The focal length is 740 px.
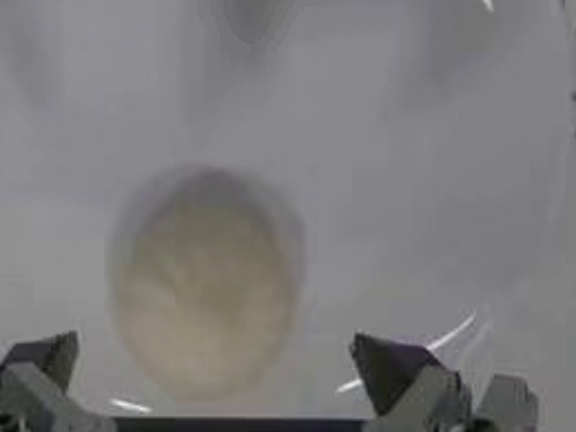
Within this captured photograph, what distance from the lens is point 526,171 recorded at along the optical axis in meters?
0.36

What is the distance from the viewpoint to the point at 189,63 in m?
0.32

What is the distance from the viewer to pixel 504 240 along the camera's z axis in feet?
1.19

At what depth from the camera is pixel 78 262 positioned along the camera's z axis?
321 millimetres

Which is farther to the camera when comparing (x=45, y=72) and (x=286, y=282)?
(x=286, y=282)

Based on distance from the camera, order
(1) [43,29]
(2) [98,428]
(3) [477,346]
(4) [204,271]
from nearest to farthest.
(2) [98,428], (1) [43,29], (4) [204,271], (3) [477,346]

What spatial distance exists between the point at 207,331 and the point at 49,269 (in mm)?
77

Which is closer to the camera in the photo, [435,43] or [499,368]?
[435,43]

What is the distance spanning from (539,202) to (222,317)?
0.16m

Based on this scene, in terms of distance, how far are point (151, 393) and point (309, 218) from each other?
10.9 cm

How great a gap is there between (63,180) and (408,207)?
160 millimetres

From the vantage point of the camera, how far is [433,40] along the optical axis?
344 millimetres

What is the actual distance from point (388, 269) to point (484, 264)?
0.04 m

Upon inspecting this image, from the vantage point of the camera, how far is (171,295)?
0.33 m

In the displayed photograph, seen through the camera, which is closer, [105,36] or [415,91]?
[105,36]

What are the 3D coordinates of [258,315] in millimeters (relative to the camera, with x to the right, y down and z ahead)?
(-15, 46, 345)

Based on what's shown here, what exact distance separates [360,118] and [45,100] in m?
0.14

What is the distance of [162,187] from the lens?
12.86 inches

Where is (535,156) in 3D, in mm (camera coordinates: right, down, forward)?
(113, -28, 359)

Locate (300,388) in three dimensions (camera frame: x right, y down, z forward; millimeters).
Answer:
(4, 81, 354)

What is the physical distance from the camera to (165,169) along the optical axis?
12.83 inches

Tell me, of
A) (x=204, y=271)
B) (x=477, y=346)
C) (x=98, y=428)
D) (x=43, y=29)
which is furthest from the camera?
(x=477, y=346)

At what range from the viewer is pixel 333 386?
14.06 inches
